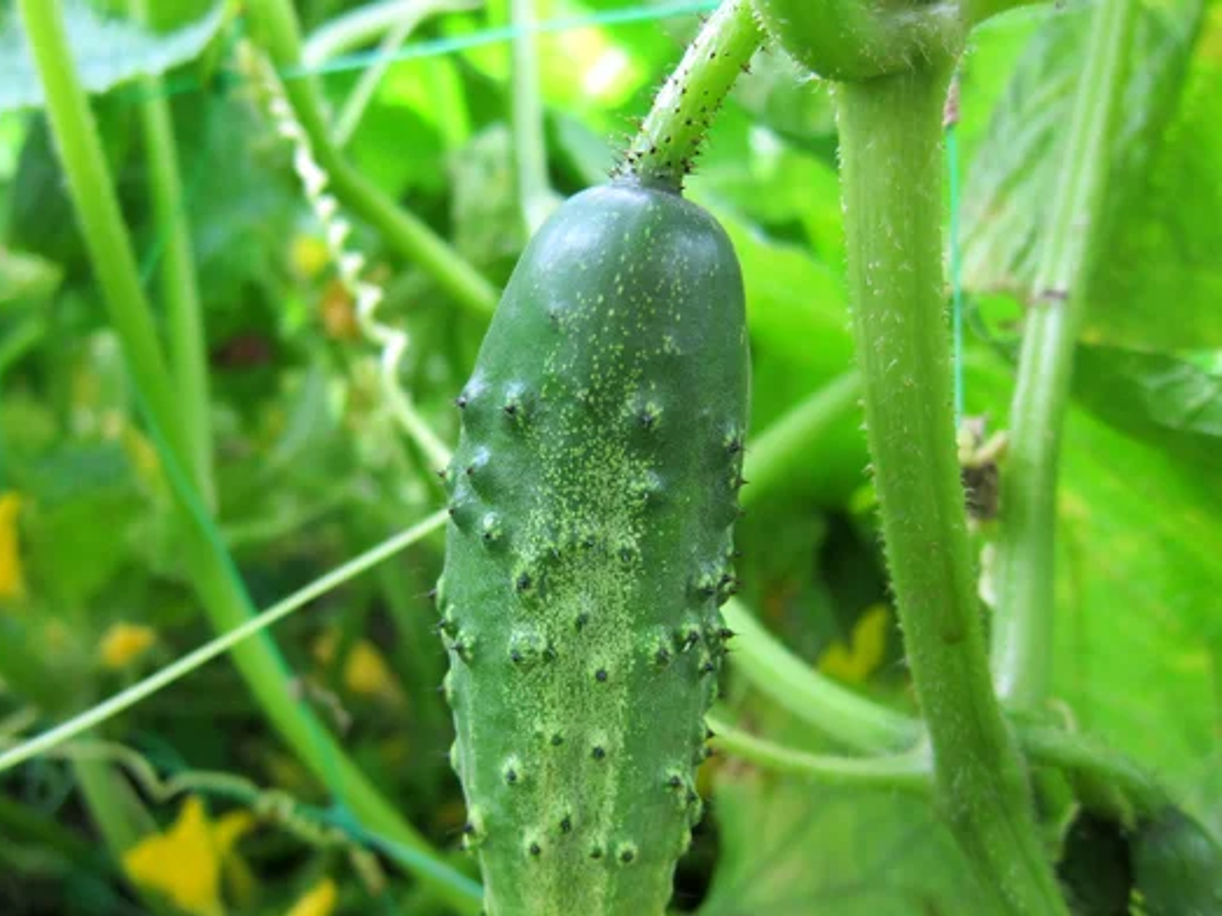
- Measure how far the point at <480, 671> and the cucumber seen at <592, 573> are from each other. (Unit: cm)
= 2.0
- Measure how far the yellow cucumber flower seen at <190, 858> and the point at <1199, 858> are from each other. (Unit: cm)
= 22.4
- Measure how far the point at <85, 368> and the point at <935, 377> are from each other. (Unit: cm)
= 38.5
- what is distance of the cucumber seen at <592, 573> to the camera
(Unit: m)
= 0.235
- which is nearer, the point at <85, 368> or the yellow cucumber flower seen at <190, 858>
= yellow cucumber flower seen at <190, 858>
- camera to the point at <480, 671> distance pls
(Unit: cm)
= 24.3
